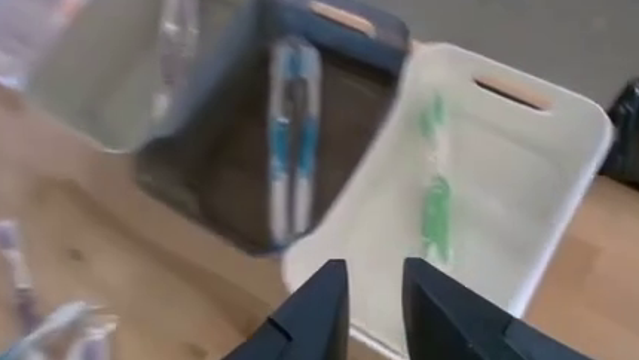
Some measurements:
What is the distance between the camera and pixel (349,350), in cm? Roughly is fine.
35
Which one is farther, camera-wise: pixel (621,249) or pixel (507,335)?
pixel (621,249)
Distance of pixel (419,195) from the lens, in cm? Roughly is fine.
38
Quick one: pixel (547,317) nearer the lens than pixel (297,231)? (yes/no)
yes
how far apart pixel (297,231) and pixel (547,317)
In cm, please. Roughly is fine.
19
